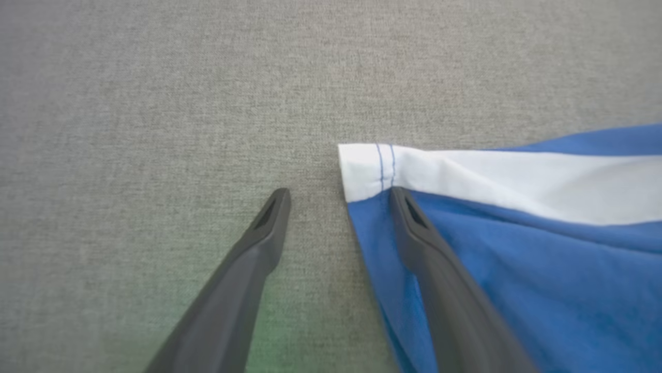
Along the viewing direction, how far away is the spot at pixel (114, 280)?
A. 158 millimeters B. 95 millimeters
B. 95 millimeters
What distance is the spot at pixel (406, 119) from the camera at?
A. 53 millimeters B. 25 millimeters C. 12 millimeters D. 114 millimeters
D. 114 millimeters
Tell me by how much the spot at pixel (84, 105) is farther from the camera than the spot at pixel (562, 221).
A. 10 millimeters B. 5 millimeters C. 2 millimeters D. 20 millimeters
D. 20 millimeters
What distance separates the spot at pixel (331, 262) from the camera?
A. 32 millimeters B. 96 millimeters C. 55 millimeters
B. 96 millimeters
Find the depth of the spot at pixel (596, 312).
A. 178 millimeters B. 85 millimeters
B. 85 millimeters
